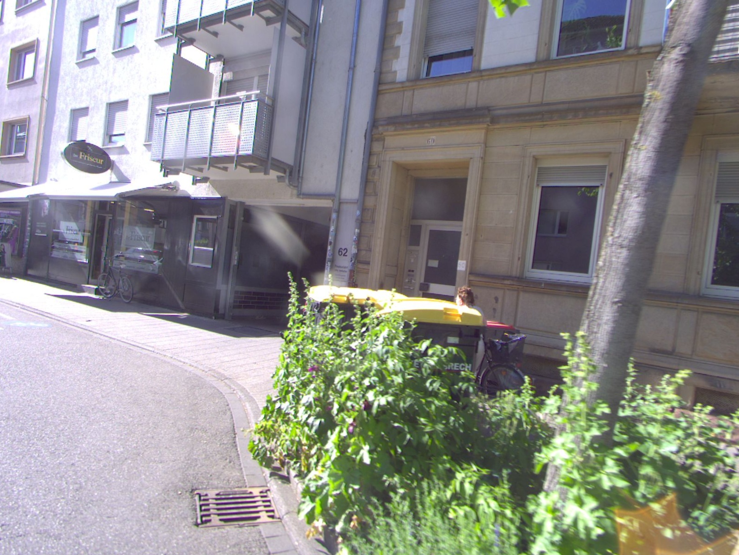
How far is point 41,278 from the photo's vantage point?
15.8m

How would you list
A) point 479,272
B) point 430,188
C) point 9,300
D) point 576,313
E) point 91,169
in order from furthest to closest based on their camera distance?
point 91,169 > point 9,300 > point 430,188 > point 479,272 > point 576,313

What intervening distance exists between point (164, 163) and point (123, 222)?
13.5 ft

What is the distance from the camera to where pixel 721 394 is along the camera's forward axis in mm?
5575

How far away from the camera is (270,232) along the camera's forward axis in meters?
13.4

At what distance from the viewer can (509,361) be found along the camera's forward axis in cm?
526

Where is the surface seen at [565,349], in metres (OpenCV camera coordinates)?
(2.84, 1.00, 6.50)

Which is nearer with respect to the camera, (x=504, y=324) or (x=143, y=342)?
(x=504, y=324)

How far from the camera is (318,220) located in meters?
13.5

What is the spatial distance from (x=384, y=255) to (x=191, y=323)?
15.6 feet

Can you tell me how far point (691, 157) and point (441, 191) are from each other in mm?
6786

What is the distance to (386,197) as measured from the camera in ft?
27.3

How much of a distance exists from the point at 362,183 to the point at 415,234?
1.38 meters

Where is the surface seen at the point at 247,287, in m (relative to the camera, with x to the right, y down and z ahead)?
(-3.07, 0.25, 11.59)

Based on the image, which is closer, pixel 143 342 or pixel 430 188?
pixel 143 342

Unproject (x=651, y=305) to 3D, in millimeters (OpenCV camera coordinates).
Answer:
(1317, 127, 2095)

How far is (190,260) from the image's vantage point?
11515 mm

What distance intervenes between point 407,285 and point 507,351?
381 cm

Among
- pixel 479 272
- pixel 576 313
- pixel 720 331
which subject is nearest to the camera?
pixel 720 331

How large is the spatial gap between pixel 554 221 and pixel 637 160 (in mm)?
10503

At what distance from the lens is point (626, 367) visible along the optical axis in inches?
83.4

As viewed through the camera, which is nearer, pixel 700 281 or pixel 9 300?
pixel 700 281

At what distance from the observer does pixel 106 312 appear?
10566 millimetres
